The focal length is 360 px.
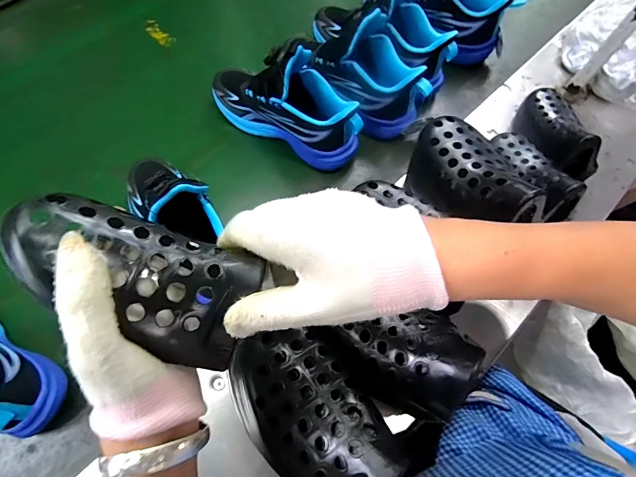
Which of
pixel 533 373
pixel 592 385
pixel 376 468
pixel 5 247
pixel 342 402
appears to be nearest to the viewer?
pixel 5 247

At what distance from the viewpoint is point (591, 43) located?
63.3 cm

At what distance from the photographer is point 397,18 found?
58.8 cm

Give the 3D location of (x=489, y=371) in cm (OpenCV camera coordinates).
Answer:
(20.5, 16.0, 44.8)

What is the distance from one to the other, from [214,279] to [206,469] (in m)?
0.373

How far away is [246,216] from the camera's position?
0.215 m

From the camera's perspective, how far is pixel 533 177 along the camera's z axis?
0.473m

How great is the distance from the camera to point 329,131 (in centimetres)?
49.2

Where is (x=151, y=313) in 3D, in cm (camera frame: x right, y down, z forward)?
(-9.2, 4.1, 19.5)

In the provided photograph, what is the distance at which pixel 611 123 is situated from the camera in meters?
0.616

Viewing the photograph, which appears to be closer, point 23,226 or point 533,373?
point 23,226

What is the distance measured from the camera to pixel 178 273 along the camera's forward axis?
200 millimetres

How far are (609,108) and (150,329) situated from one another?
750 millimetres

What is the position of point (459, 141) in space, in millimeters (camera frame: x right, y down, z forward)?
(152, -105, 403)

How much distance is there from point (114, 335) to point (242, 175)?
0.410m

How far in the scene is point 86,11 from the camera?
2.355 feet

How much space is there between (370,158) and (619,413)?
1.892 feet

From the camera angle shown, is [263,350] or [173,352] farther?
[263,350]

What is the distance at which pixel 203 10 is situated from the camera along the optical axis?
2.897ft

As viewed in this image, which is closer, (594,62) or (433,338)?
(433,338)

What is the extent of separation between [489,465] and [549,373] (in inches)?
15.29

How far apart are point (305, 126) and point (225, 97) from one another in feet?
0.487

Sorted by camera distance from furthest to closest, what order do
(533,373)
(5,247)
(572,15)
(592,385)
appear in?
(572,15) → (533,373) → (592,385) → (5,247)
